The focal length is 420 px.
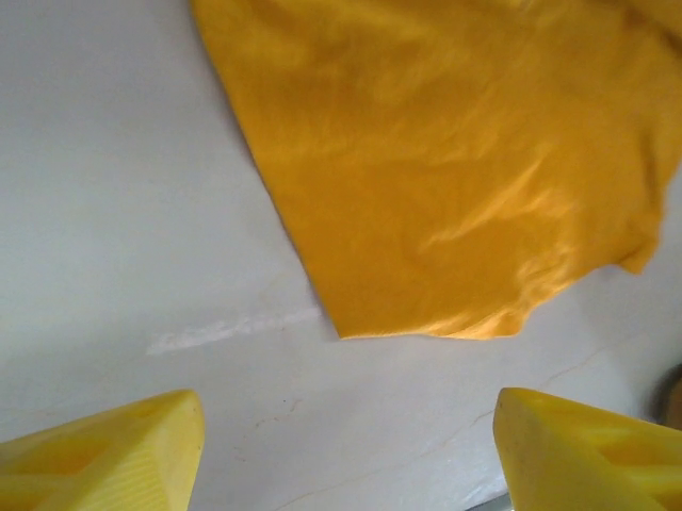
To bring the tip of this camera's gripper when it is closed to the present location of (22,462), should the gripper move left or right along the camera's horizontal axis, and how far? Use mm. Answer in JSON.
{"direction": "left", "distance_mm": 50}

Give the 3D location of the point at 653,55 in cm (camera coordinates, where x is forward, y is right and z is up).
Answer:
(17.6, 13.2, 8.4)

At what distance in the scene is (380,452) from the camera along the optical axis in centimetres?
20.6

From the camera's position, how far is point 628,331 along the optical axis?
25.2cm

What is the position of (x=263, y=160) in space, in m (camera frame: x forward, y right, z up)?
(0.141, -0.026, 0.032)

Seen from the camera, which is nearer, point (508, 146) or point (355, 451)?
point (508, 146)

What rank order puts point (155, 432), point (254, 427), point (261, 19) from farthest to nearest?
point (254, 427) > point (261, 19) > point (155, 432)

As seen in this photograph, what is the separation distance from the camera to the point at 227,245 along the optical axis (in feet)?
0.489

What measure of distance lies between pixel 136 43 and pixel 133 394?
11.9 centimetres

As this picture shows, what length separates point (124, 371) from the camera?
14.9cm

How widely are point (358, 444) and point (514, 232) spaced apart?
0.122 m

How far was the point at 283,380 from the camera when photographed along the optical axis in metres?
0.174

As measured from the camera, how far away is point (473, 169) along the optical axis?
16.5 cm

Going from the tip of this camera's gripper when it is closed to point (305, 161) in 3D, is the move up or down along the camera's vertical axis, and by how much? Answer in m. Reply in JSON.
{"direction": "up", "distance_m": 0.067}

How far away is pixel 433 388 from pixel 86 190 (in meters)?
0.169

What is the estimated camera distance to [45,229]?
0.418ft

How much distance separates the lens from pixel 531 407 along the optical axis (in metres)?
0.078

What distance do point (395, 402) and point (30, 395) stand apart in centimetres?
14.6

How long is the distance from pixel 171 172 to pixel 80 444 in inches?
3.46

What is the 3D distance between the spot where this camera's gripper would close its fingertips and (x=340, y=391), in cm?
9.6

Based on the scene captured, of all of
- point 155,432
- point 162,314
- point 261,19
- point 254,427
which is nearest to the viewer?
point 155,432

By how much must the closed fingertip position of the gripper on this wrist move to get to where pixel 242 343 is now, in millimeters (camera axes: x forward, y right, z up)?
(69, -40, 1)

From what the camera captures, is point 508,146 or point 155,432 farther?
point 508,146

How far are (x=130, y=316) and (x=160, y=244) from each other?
0.091 feet

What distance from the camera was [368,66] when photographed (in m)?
0.138

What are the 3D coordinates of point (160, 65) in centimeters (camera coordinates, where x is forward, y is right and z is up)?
(12.6, -5.5, 5.7)

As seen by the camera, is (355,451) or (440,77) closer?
(440,77)
